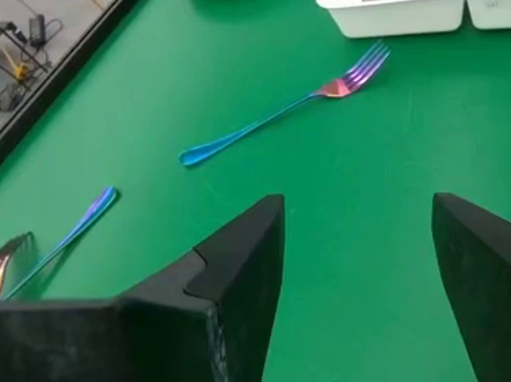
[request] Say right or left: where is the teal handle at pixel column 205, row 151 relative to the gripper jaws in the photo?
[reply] left
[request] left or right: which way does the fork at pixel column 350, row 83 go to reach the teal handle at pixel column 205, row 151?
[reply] left
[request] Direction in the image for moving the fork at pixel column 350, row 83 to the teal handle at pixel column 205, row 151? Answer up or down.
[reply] down
